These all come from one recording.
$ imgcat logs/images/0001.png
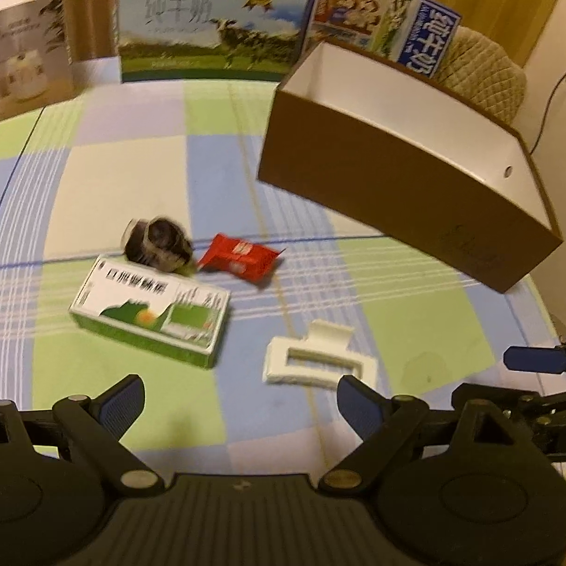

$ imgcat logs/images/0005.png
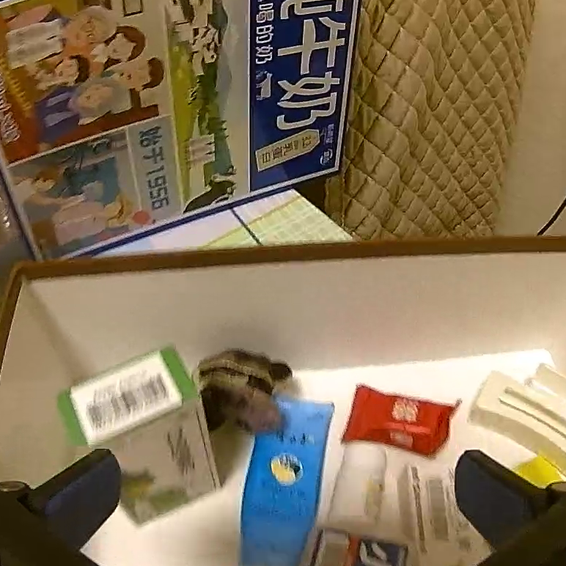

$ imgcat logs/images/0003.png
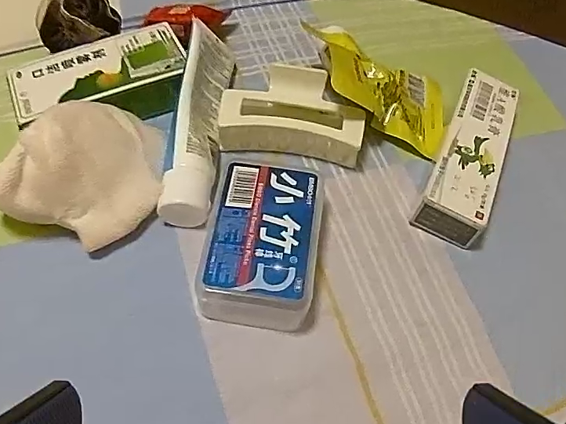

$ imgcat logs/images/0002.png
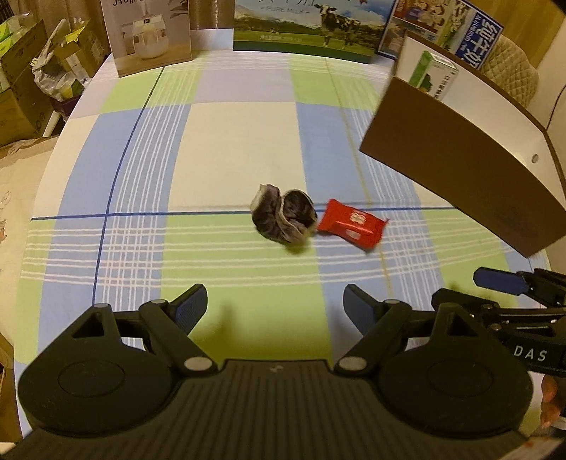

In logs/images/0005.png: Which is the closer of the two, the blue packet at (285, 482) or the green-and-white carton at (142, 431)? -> the green-and-white carton
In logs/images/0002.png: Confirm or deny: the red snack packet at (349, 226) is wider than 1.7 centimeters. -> yes
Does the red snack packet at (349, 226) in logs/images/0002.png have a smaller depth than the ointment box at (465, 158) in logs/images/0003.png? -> yes
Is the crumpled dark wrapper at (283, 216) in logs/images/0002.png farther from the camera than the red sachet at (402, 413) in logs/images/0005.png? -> no
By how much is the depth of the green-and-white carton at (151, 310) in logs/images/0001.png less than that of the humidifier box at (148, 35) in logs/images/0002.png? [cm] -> 4.9 centimeters
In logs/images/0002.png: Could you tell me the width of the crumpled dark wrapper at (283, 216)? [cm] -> 6.3 centimeters
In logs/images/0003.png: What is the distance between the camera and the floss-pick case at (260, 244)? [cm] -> 28.5 centimeters
